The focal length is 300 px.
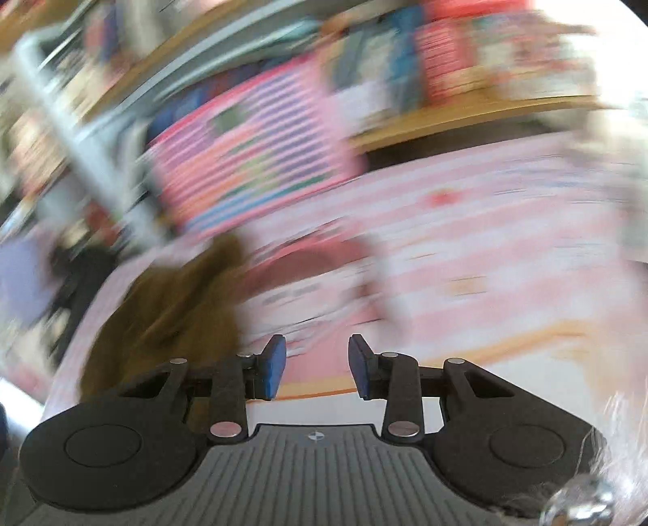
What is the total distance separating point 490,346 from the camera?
7.56 inches

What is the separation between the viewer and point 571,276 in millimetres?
189

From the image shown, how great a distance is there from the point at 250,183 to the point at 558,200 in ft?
1.42

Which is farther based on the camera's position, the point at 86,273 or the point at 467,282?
the point at 86,273

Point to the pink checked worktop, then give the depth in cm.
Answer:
[466, 251], 26.2 cm

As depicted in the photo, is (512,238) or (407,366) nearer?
(407,366)

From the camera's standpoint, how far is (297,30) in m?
0.32

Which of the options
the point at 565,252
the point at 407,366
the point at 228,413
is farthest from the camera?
the point at 565,252

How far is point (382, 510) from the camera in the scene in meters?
0.04

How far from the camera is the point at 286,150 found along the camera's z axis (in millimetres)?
434

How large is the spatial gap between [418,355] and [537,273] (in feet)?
0.43

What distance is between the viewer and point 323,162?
1.412 ft

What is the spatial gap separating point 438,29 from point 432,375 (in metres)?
0.50

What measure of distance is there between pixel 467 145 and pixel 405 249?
246 mm

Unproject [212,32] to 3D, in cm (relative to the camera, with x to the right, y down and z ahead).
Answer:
(-17.2, -40.8, 38.1)

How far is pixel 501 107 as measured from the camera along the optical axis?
0.35 meters

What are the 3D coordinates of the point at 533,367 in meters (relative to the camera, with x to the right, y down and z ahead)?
(0.157, 0.070, 0.163)

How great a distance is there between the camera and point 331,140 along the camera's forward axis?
41.7cm
